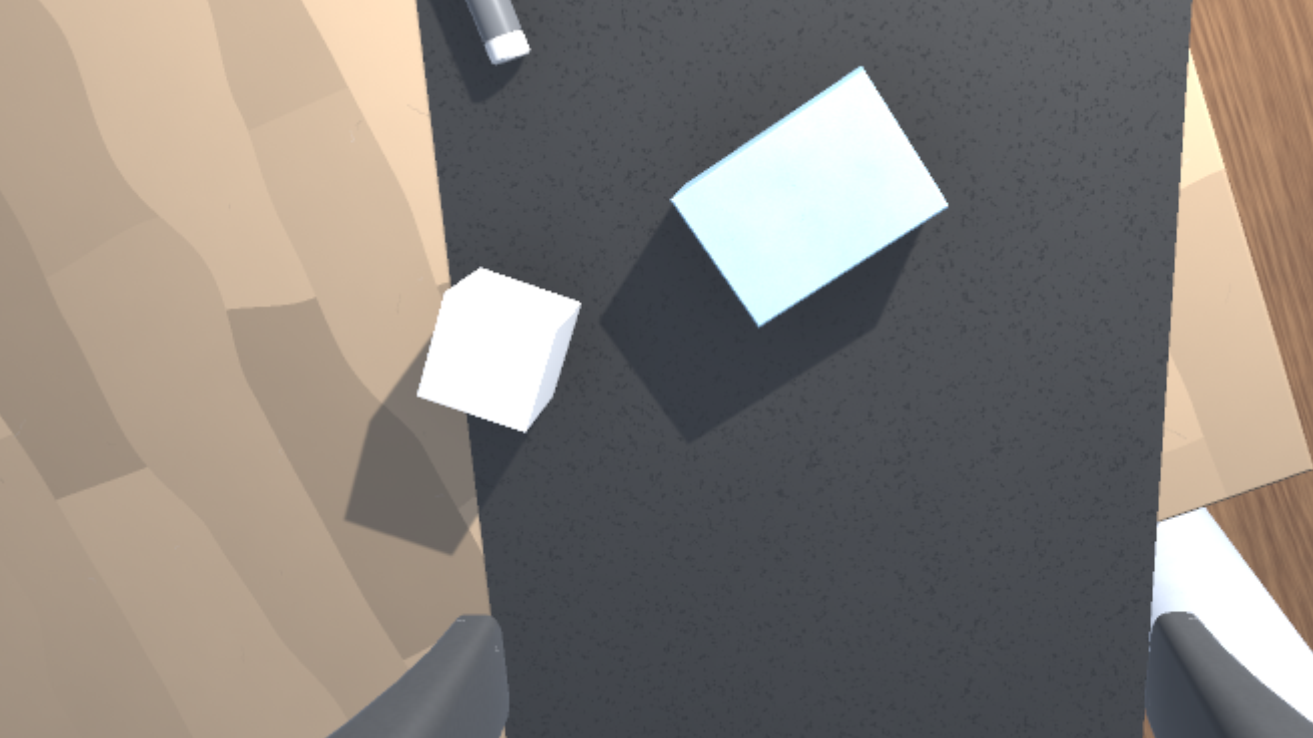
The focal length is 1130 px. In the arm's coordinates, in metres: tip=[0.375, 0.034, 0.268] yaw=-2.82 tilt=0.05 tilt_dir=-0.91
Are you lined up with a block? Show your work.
Block: pixel (808, 197)
Going straight down, the gripper lands at: (835, 240)
Offset right in the image ≈ -0.010 m
Offset up in the image ≈ 0.016 m
Image right, in the arm's axes = (cos(yaw), sin(yaw)) = (cos(-2.82), sin(-2.82)) = (-0.949, -0.316)
Image up, in the arm's axes = (-sin(yaw), cos(yaw)) = (0.316, -0.949)
Move = offset right × image right + offset up × image up = -0.010 × (-0.949, -0.316) + 0.016 × (0.316, -0.949) = (0.015, -0.012) m
Target = tip + move = (0.375, 0.034) + (0.015, -0.012) = (0.390, 0.022) m
Distance to move = √(0.015² + (-0.012)²) = 0.019 m
Lined up (within 0.02 m)? 0.019 < 0.02, so yes
